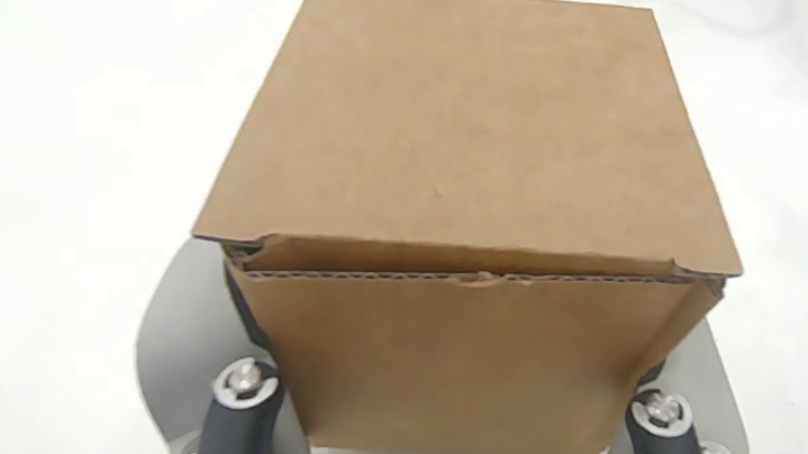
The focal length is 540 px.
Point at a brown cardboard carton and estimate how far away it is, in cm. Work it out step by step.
Location: (464, 214)
Edge pixels: (203, 209), (731, 238)
Apparent size = sqrt((731 - 203)^2 + (238 - 209)^2) = 529 px
Real size ≈ 8.1 cm
Distance from the camera = focal length * real size / apparent size = 540 * 8.1 / 529 = 8.3 cm
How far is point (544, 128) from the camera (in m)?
0.095
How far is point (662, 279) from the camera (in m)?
0.081
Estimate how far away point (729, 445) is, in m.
0.093
